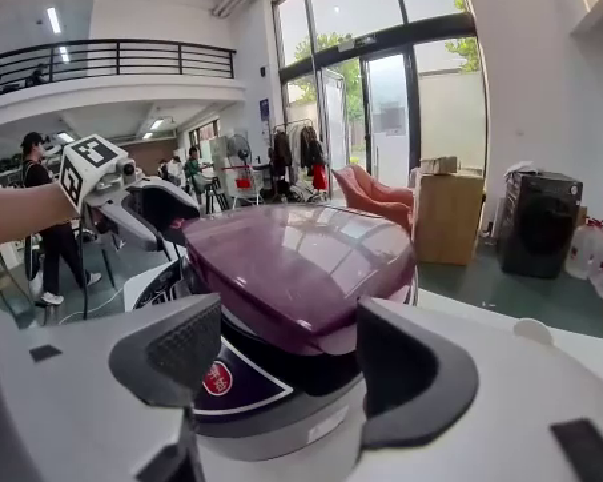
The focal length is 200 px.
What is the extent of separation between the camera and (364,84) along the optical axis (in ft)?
8.12

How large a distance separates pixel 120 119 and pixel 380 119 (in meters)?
6.11

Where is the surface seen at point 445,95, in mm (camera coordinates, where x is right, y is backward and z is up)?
(1935, -1904, 1780)

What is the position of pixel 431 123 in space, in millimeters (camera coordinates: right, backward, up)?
(1805, -2184, 1498)

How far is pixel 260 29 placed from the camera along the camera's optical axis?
2.71 m

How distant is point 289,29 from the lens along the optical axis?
2.67m

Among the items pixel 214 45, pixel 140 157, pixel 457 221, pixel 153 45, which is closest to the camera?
pixel 457 221

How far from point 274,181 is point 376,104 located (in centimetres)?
238.2

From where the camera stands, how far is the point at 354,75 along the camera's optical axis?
2.58m

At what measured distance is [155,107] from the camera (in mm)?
3264

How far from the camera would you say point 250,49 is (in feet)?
10.07

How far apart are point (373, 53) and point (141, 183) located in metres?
3.49

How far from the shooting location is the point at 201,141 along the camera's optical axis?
525.1 cm

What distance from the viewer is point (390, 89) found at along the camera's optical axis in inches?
90.68

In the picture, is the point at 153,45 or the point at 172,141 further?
the point at 172,141

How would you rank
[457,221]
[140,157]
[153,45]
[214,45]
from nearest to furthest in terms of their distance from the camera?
1. [457,221]
2. [153,45]
3. [214,45]
4. [140,157]

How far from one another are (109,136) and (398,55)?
767.7 centimetres

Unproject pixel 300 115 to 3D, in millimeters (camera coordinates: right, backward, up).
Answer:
(4, -3451, 2439)

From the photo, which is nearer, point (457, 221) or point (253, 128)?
point (457, 221)

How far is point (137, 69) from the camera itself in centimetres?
218.7

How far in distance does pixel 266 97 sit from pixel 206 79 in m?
1.37

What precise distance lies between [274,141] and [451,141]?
2992 millimetres

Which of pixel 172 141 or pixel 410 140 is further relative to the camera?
pixel 172 141
